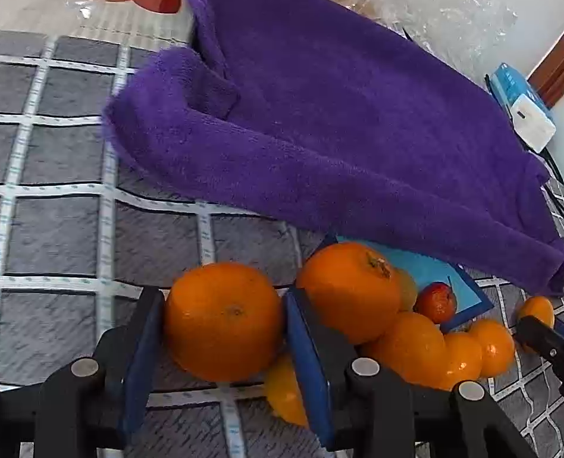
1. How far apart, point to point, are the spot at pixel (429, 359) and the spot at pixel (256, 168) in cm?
About 9.9 cm apart.
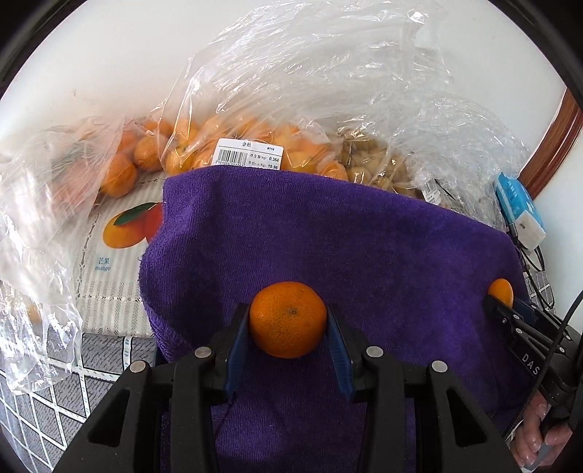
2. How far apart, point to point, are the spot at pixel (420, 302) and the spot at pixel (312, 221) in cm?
About 10.3 cm apart.
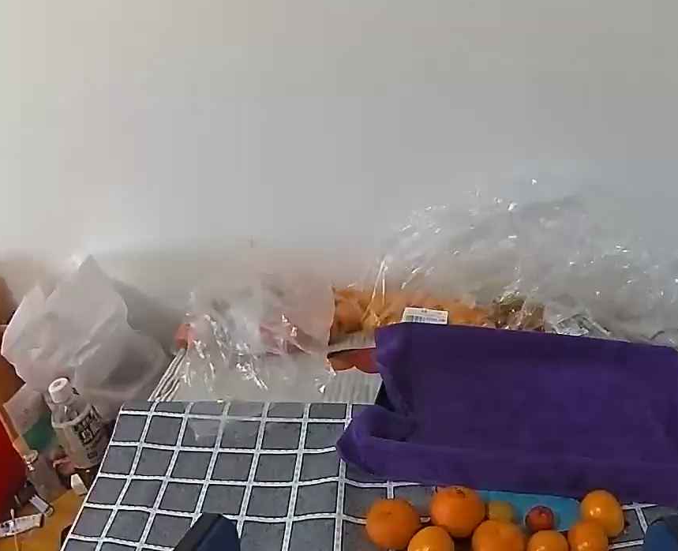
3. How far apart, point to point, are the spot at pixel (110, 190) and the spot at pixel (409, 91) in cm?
About 45.9 cm apart.
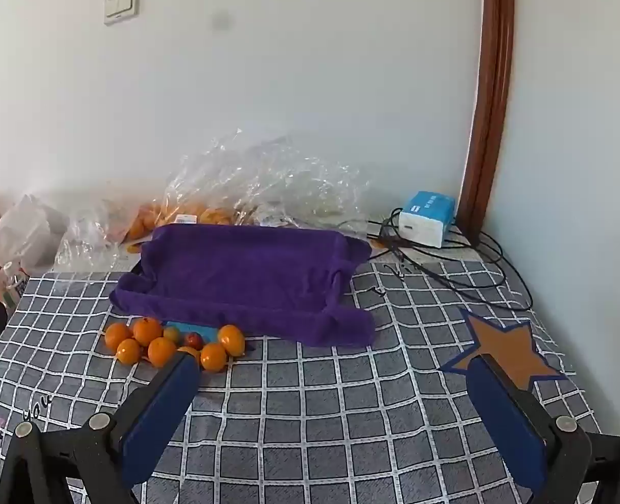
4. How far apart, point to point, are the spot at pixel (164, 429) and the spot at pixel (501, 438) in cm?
About 10.3 cm apart.
